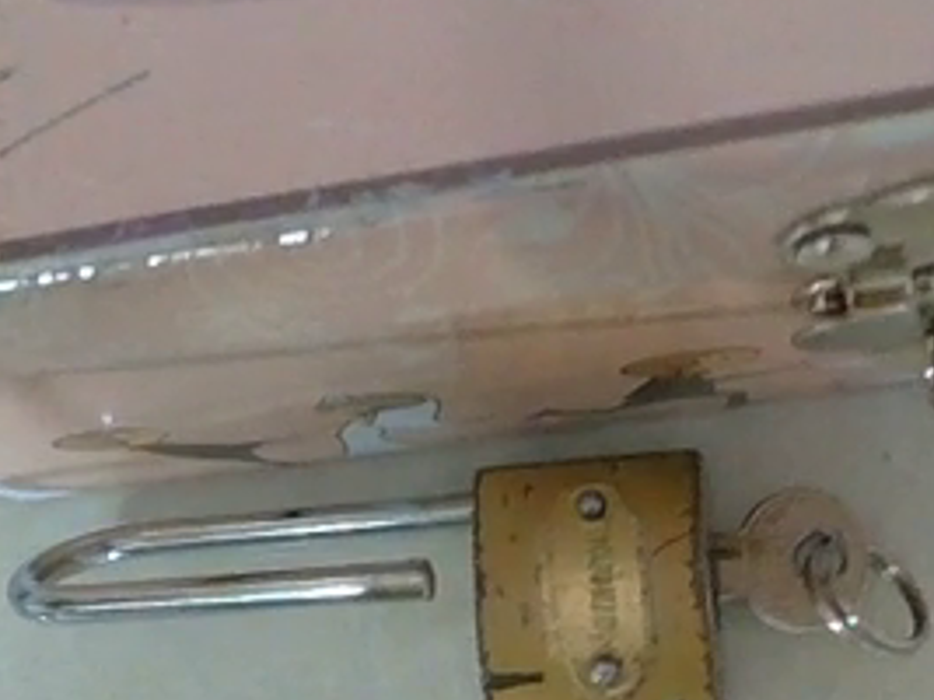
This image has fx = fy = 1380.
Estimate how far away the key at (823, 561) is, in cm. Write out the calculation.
Real span ≈ 1.5 cm
Endpoints: (810, 630), (836, 499)
Span in pixels = √((836 - 810)² + (630 - 499)²) = 134 px
Distance = focal length · real span / span in pixels = 1380 · 1.5 / 134 = 15.4 cm
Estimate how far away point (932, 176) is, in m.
0.086
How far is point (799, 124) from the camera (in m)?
0.078
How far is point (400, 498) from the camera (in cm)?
16.9
